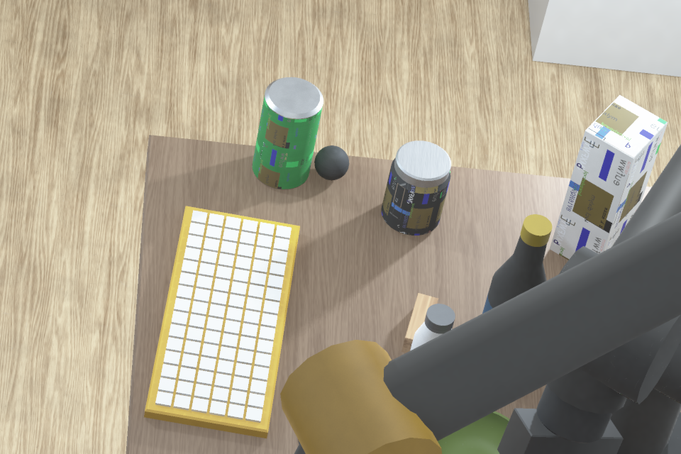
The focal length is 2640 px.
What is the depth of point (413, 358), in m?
1.91
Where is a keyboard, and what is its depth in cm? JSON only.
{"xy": [223, 323], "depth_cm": 284.1}
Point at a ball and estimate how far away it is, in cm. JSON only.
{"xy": [331, 162], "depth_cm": 300.2}
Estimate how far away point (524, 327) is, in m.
1.91
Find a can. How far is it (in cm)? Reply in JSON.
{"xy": [287, 133], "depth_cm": 293.8}
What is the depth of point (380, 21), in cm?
417.3
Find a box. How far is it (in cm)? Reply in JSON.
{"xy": [608, 178], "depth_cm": 288.9}
